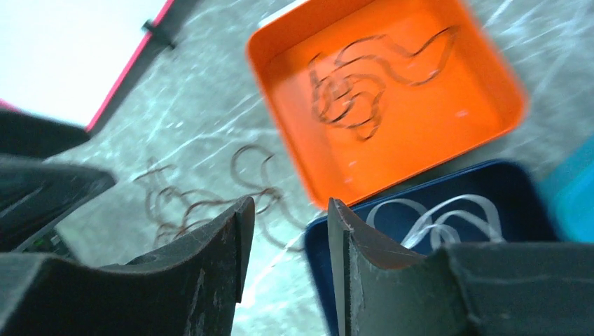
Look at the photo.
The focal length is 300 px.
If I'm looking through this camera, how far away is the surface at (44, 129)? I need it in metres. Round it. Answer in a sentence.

It's 0.24 metres away.

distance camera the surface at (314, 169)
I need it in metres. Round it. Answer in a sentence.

It's 0.31 metres away.

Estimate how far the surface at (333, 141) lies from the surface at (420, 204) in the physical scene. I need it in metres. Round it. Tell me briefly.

Roughly 0.10 metres in a straight line.

